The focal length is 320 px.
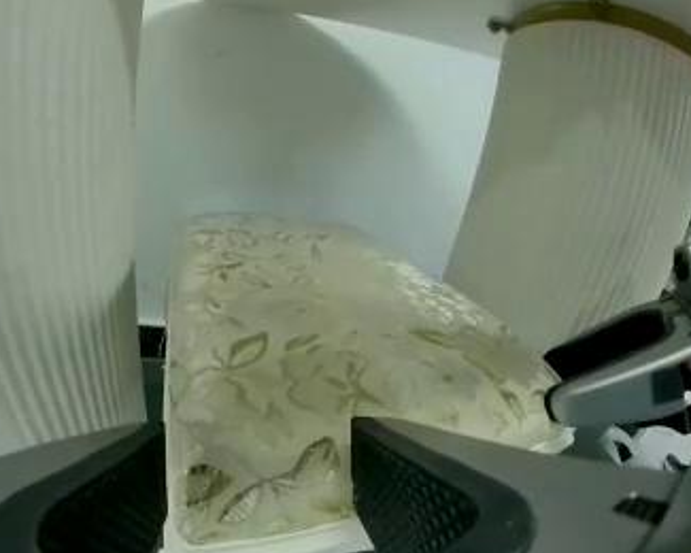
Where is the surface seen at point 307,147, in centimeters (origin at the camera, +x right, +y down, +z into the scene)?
(-6.6, -24.5, 58.0)

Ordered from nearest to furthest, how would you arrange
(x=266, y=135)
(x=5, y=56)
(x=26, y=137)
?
1. (x=5, y=56)
2. (x=26, y=137)
3. (x=266, y=135)

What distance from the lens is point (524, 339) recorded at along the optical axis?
1.207 ft

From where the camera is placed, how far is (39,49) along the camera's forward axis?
93mm

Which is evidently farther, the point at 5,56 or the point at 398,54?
the point at 398,54

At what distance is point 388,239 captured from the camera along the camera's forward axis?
735mm

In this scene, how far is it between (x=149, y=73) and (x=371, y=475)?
2.036 ft

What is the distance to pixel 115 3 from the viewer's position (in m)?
0.13

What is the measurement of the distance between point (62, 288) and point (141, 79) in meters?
0.46

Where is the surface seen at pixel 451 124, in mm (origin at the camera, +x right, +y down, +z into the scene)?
(239, -323, 662)

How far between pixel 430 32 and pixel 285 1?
0.778 feet

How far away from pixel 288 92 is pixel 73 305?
19.99 inches

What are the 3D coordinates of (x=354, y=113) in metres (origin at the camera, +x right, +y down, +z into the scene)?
(0.025, -0.311, 0.582)

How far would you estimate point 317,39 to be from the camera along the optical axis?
497 mm

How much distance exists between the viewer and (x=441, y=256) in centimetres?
81.0

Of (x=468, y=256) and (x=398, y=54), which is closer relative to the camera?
(x=468, y=256)

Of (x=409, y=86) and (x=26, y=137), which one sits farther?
(x=409, y=86)

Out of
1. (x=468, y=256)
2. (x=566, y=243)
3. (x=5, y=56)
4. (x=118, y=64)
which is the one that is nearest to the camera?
(x=5, y=56)

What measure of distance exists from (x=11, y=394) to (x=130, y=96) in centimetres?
24.4

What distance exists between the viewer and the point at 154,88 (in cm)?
43.3

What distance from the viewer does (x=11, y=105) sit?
9.1cm

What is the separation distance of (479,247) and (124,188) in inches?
15.93

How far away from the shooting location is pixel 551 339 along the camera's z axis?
1.144ft
